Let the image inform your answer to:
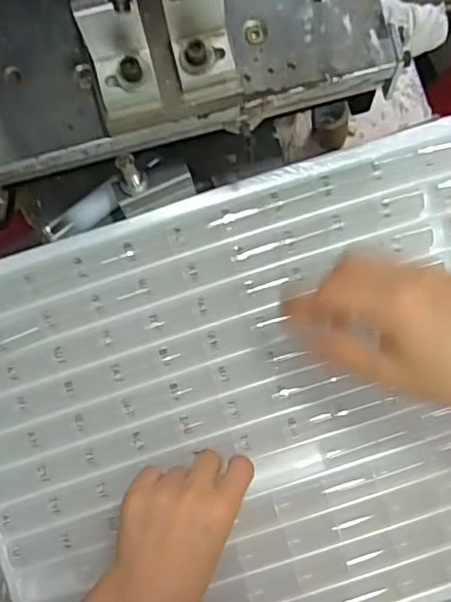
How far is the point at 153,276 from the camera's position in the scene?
1.352 ft

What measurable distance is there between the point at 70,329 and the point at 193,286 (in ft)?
0.32

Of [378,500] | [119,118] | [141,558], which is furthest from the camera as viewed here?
[378,500]

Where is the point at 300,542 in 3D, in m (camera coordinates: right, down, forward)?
(0.055, 0.179, 0.359)

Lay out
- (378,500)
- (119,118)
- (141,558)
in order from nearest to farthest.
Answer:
(141,558) → (119,118) → (378,500)

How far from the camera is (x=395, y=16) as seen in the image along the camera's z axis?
0.36 m

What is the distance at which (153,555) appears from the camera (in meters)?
0.28

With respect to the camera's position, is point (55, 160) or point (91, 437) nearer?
point (55, 160)

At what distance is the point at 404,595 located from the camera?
1.134 ft

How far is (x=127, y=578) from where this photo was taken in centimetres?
27.8

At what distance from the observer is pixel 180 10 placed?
0.32m

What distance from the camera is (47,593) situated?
1.211ft

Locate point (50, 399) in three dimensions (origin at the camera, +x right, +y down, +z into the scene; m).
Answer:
(-0.130, 0.077, 0.396)

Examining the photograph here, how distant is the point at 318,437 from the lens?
38.3 centimetres

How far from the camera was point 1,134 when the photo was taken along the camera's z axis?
34.7cm

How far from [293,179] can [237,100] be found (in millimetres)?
98

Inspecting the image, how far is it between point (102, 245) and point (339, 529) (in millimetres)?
271

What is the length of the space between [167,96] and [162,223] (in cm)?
10.0

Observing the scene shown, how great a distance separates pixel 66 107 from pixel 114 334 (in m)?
0.14

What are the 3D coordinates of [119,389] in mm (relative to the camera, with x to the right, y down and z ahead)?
(-78, 70, 395)

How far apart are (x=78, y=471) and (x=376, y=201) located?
299 millimetres

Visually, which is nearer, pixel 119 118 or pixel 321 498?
pixel 119 118

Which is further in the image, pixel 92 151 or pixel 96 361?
pixel 96 361
